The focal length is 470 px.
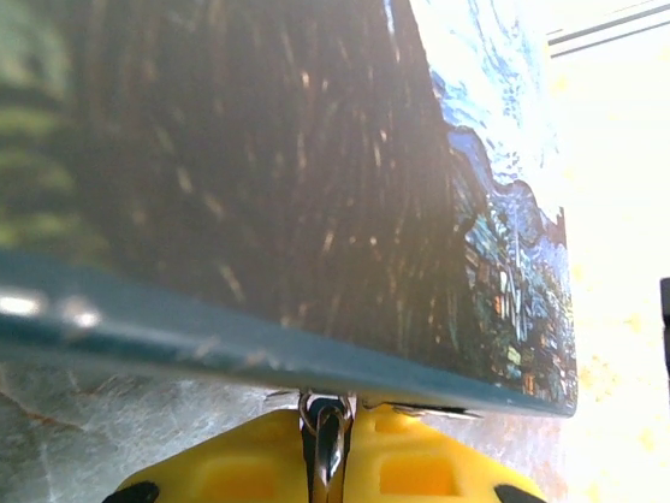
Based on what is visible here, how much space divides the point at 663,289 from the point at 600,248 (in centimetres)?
51.0

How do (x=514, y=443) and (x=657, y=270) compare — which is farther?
(x=657, y=270)

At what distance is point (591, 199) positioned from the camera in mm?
668

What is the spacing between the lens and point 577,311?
648 mm

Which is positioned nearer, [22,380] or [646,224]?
[22,380]

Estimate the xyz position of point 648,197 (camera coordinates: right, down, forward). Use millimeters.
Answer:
(411, -70, 631)

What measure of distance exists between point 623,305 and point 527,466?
0.319 metres

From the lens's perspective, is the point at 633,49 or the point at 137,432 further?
the point at 633,49

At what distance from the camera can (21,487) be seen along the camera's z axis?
0.084 metres

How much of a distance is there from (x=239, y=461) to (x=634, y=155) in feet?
2.401

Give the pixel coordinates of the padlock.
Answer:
[325, 445]

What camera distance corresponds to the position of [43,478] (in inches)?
3.44

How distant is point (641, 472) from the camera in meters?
0.579

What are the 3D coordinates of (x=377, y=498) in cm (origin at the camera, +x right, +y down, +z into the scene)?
(0.5, 3.2, 6.0)

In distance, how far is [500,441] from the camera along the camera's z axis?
13.69 inches

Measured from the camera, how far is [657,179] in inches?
24.80

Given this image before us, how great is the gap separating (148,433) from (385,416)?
5.8 cm

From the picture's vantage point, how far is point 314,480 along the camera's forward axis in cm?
6.6
